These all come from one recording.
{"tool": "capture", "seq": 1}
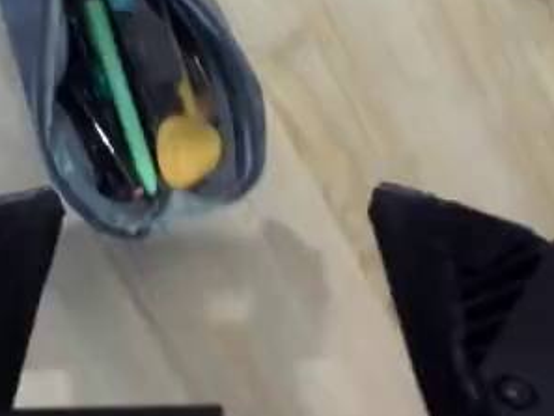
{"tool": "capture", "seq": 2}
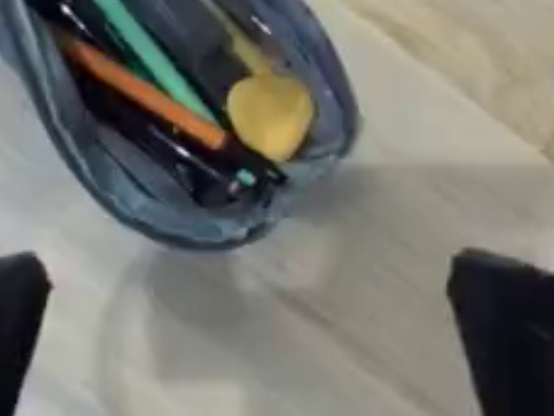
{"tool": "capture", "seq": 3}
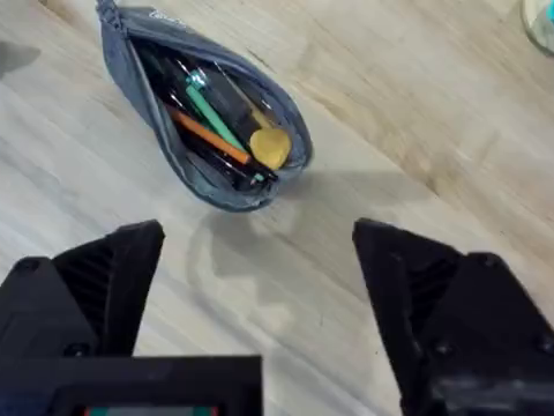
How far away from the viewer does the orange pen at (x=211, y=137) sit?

15.6 in

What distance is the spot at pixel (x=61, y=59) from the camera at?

16.7 in

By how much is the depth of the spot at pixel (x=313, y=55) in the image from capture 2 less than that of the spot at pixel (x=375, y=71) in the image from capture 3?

3.1 in

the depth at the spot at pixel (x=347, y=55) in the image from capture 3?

17.1 in

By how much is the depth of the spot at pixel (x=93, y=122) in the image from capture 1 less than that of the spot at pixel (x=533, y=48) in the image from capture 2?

3.2 in

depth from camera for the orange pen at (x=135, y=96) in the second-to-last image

15.9 in

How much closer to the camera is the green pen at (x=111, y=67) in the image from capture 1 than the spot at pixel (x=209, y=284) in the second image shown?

3.3 in

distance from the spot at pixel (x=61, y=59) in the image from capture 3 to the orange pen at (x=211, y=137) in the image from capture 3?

7.3 in

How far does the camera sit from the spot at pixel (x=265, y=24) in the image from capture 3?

16.9 in

